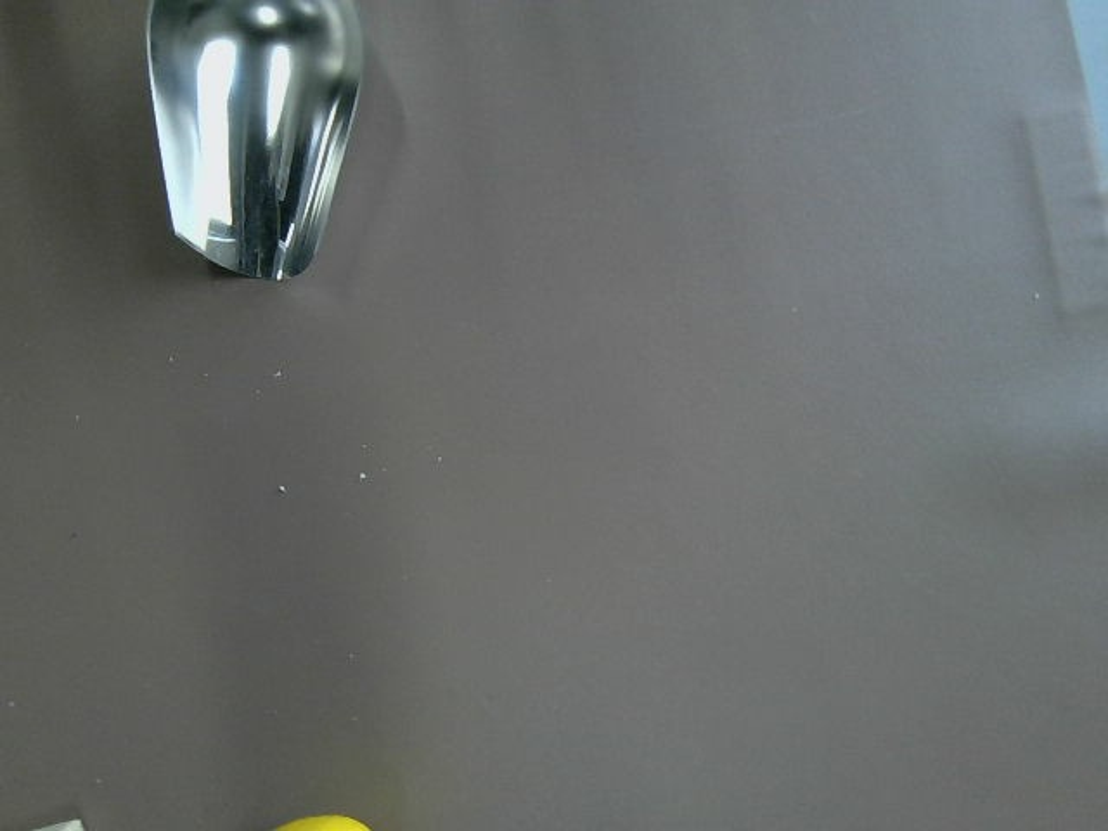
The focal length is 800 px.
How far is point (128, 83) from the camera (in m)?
0.388
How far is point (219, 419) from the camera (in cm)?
38.7
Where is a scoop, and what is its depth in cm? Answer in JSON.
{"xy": [255, 78], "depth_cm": 36.1}
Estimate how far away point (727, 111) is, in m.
0.380
